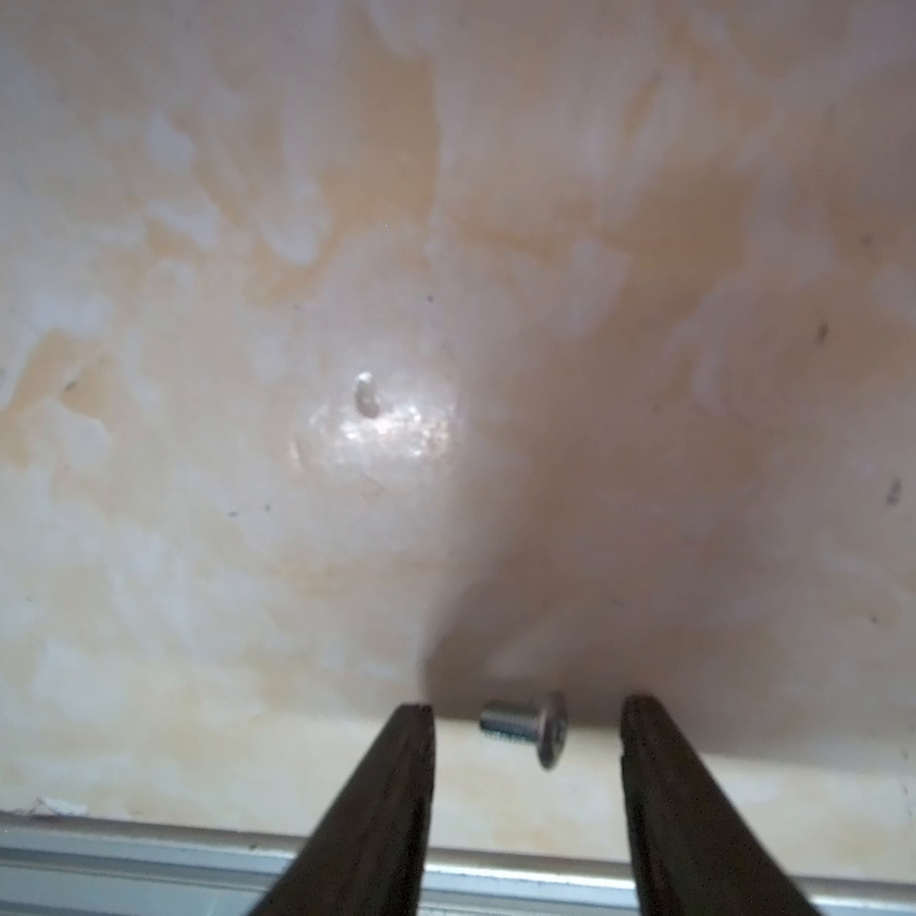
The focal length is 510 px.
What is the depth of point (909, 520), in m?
0.073
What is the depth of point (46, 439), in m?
0.086
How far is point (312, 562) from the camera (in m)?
0.090
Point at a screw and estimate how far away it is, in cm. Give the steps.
Pixel: (533, 723)
Opposite edges: (501, 700), (565, 738)
Span in pixels = √((565 - 501)² + (738 - 700)²) = 74 px
Real span ≈ 1.4 cm
Depth = focal length · real span / span in pixels = 510 · 1.4 / 74 = 9.6 cm
